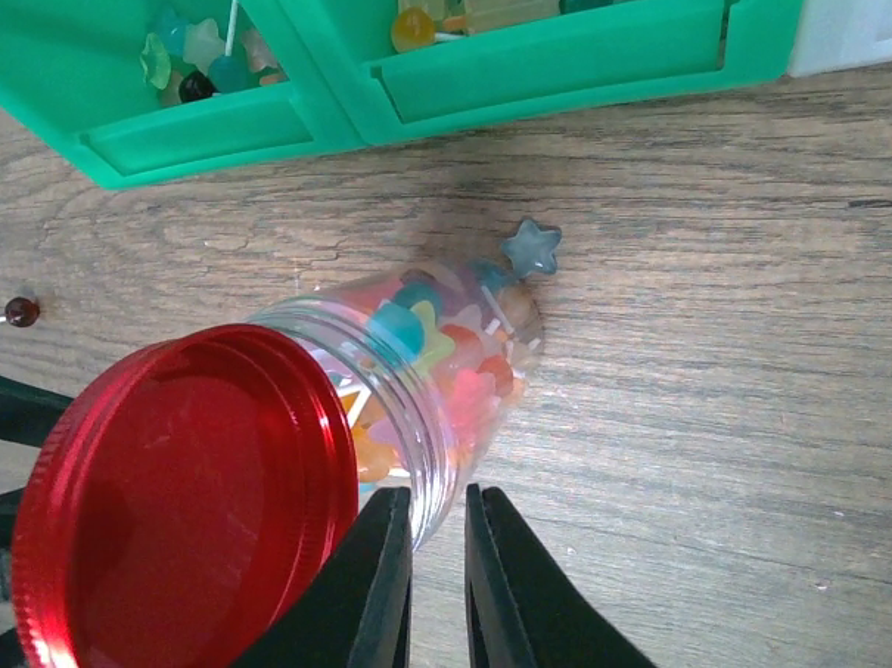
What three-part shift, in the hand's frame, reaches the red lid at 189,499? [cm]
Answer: 4.2 to the left, 0.2 up and 0.2 forward
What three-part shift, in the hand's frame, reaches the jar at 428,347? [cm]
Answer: 0.2 to the left, 0.7 up and 4.8 forward
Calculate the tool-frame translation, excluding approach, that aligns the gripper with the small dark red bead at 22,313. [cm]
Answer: 21.6 to the left and 5.4 down
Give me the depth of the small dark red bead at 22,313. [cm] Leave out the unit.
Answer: 29.8
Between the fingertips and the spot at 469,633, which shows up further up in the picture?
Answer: the fingertips
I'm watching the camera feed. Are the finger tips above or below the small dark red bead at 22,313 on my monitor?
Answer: below
